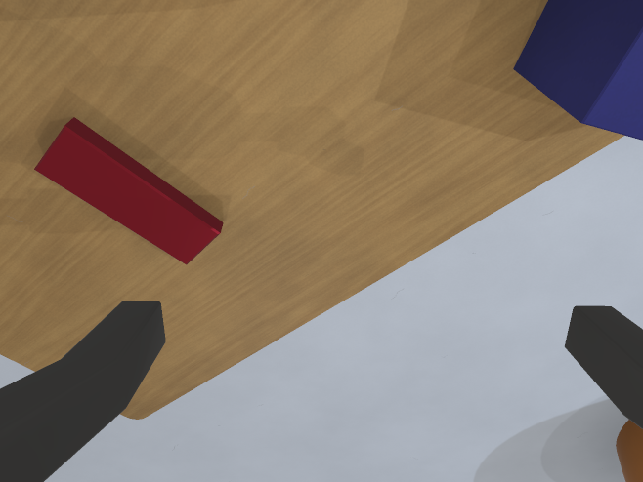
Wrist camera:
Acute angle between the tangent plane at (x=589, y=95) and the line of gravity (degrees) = 0
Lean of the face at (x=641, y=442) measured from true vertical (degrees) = 11
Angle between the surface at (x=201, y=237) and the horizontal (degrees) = 0
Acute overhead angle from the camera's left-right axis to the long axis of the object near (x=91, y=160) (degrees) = 45
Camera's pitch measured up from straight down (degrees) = 38
